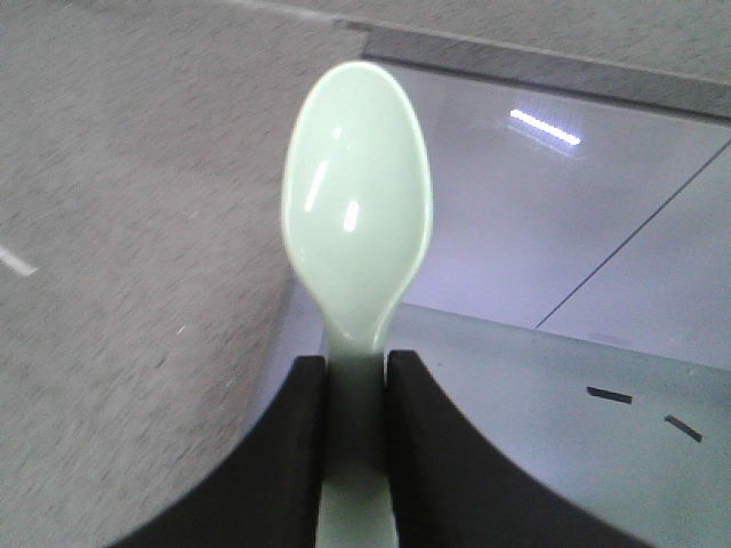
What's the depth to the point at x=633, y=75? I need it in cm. 54.4 cm
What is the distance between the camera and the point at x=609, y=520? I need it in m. 1.092 m
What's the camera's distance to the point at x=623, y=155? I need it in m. 0.656 m
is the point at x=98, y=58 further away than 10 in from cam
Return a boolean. true
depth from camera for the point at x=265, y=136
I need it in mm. 488 mm
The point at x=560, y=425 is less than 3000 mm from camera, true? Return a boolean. true
